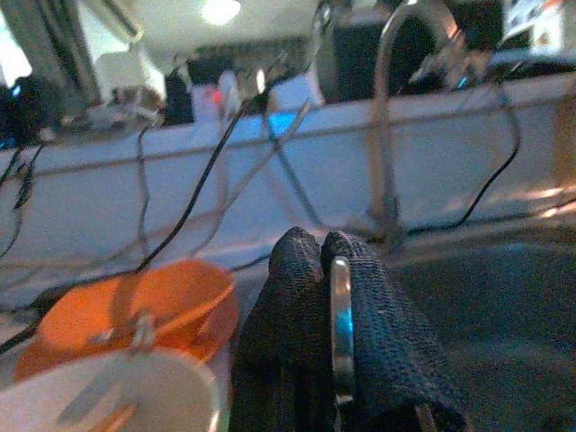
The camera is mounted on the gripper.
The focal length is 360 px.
[request] What does the thin metal utensil measure lengthwise?
[reply] Around 1.1 inches.
[request] Camera-to-thin metal utensil range?
[reply] Around 2.4 inches.
